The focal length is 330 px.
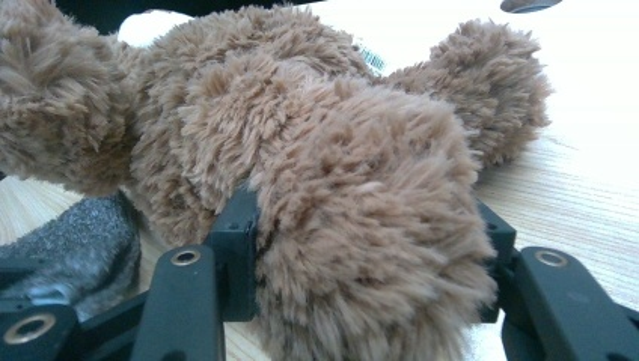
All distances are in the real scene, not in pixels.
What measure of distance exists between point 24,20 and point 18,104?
3.1 cm

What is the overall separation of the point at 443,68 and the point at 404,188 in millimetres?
90

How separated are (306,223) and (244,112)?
42 millimetres

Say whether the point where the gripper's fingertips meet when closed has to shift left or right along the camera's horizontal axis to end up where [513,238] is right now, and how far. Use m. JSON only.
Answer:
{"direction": "right", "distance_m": 0.034}

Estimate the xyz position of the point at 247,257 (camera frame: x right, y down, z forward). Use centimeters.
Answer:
(-1.5, 1.7, 7.0)

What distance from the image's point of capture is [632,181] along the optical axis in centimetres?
15.1

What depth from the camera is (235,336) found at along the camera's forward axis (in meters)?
0.17

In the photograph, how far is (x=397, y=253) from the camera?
64 mm

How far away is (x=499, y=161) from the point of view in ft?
0.55

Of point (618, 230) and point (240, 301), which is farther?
point (618, 230)

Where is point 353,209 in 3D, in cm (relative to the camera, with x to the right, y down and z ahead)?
(0.7, 0.6, 6.9)

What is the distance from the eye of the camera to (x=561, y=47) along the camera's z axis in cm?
23.1

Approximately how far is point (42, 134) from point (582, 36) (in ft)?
1.03

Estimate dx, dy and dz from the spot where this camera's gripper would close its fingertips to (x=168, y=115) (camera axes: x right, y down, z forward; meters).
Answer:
(-0.064, -0.031, 0.008)

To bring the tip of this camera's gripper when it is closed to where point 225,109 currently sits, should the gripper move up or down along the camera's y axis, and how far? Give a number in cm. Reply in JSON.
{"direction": "up", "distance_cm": 2.8}

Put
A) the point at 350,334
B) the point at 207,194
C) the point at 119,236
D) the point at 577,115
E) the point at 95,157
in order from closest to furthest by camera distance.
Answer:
the point at 350,334 < the point at 207,194 < the point at 95,157 < the point at 577,115 < the point at 119,236

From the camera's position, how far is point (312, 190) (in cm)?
7.2

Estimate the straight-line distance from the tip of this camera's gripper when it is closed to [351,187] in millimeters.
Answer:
41

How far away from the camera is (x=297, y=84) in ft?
0.32

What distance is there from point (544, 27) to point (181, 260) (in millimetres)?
308

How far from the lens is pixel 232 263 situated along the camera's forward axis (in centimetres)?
7.0

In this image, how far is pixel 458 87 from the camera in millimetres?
133

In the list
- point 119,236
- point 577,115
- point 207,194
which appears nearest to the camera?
point 207,194

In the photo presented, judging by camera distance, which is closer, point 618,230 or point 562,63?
point 618,230

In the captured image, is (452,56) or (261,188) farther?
(452,56)

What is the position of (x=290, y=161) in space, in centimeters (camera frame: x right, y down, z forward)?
(-0.7, -0.4, 7.8)

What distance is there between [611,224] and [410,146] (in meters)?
0.13
